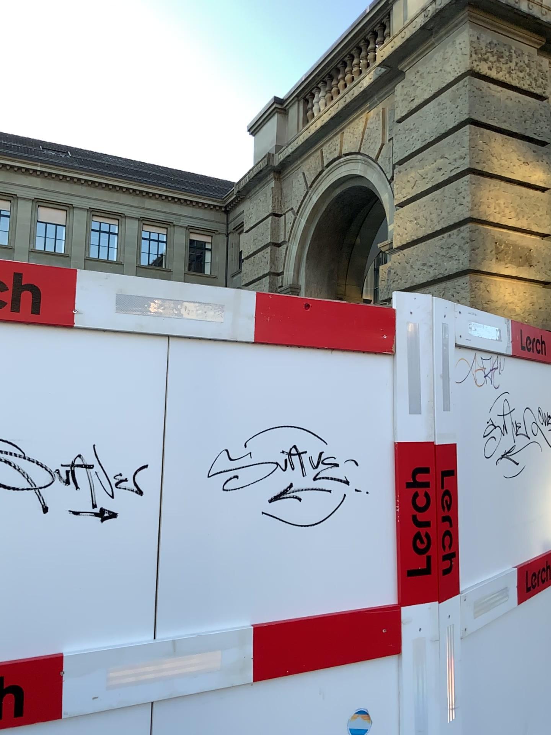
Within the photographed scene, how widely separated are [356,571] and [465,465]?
0.66m

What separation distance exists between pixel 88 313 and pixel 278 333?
0.54 meters

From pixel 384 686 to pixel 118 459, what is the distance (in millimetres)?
1065

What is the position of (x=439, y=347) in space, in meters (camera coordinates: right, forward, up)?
(0.58, 2.16, 0.04)

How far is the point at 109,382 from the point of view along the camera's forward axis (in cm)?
160

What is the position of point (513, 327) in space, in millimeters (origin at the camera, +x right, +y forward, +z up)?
(984, 2512, 132)

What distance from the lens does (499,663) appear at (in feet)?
7.72

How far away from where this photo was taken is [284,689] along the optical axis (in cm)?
173

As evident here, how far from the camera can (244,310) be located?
1750 mm

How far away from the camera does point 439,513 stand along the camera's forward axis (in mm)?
2121

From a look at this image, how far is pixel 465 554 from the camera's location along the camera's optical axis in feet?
7.37

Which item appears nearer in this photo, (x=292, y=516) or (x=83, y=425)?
(x=83, y=425)

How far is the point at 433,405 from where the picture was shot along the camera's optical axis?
215 cm

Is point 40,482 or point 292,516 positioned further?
point 292,516

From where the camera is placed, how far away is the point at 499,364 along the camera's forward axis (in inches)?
99.0

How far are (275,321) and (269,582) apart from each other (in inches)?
30.0

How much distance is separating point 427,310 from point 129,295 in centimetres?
106

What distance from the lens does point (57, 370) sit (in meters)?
1.54

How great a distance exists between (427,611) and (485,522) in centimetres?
59

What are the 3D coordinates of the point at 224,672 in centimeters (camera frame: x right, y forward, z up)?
(-14, 171, -88)

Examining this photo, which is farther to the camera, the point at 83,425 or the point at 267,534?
the point at 267,534
